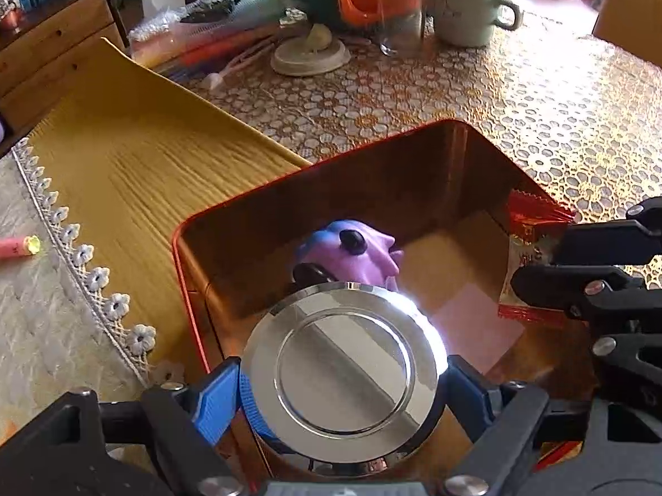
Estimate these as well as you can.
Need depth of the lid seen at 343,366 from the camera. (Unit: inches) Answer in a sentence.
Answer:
The lid seen at 343,366 has a depth from the camera of 5.2 inches.
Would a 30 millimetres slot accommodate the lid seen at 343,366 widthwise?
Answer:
no
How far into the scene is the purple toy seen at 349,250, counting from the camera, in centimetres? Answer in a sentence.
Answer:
The purple toy seen at 349,250 sits 19.0 centimetres from the camera.
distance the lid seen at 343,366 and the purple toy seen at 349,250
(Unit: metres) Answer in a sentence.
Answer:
Between the lid seen at 343,366 and the purple toy seen at 349,250, the distance is 0.069 metres.
